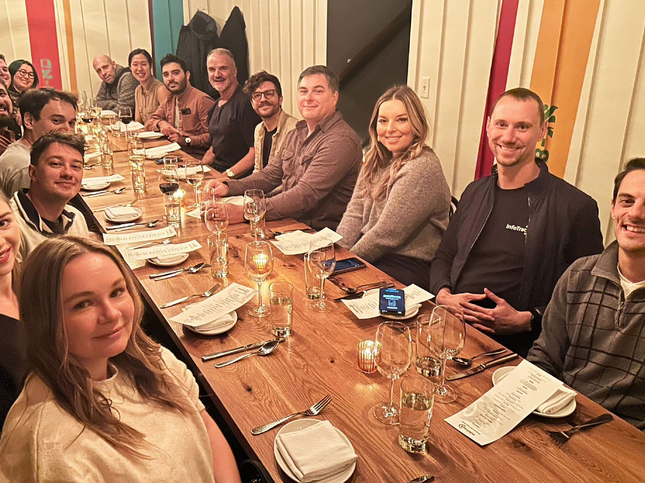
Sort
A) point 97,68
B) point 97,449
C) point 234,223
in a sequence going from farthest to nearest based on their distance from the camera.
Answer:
point 97,68
point 234,223
point 97,449

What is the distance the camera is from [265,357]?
1552 millimetres

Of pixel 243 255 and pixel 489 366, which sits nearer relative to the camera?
pixel 489 366

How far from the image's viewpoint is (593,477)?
116cm

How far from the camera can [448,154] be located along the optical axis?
372 centimetres

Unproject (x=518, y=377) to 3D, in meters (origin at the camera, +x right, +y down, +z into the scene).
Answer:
(0.50, 0.35, 1.45)

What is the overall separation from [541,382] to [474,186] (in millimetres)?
1153

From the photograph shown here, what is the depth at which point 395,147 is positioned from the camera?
2586mm

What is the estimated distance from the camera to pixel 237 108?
4.41 metres

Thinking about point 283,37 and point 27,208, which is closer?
point 27,208

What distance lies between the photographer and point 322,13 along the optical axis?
476 cm

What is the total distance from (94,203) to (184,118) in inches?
97.1

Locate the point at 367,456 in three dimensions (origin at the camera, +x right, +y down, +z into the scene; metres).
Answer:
(0.10, 0.47, 1.21)

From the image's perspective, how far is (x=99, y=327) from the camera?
109 cm

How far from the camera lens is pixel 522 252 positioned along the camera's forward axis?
2.19m

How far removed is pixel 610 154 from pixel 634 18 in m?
0.63

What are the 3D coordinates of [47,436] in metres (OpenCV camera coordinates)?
(-0.49, 0.35, 0.97)

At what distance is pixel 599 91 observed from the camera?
2832 millimetres

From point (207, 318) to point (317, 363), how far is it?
1.25 feet

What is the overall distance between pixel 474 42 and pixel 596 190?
1166 mm

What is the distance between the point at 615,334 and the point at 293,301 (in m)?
0.97

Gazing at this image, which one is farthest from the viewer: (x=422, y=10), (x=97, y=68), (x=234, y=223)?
(x=97, y=68)

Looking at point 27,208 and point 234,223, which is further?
point 234,223
